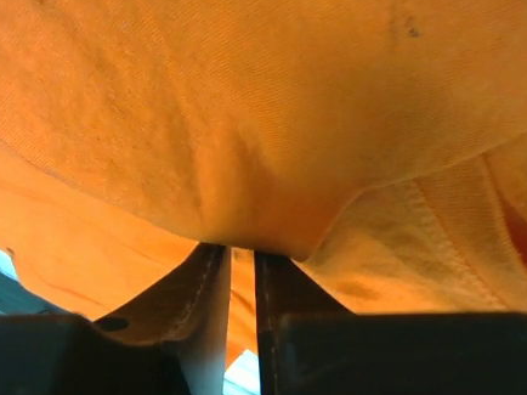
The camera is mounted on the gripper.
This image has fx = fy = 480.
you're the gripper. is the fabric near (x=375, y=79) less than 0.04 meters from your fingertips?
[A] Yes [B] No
B
